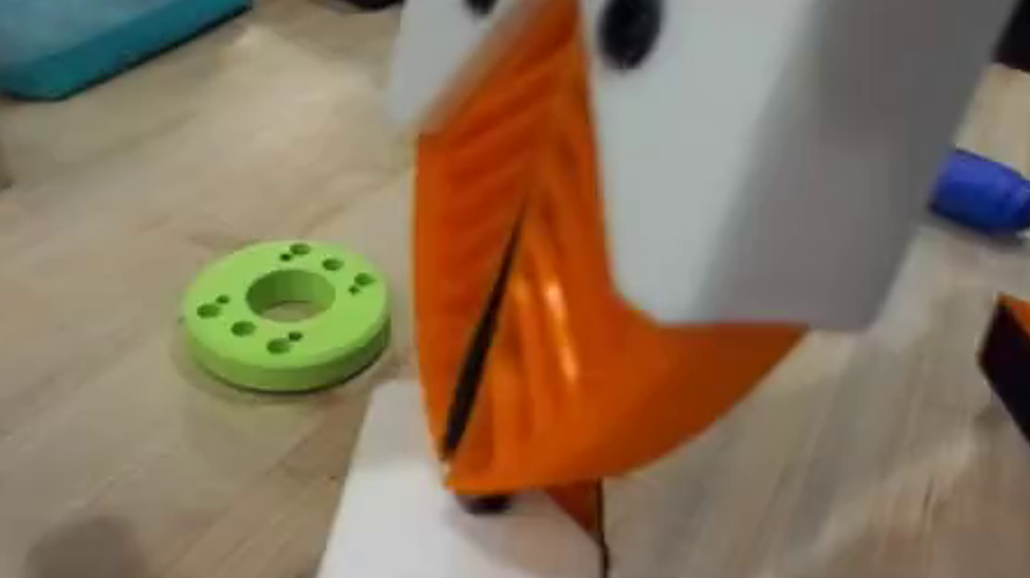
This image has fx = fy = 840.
> How wide does the green disc measure (cm)? Return JSON.
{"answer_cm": 8.6}
> Could you estimate how far the green disc is from the camera (cm)? Return JSON.
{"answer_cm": 40.6}
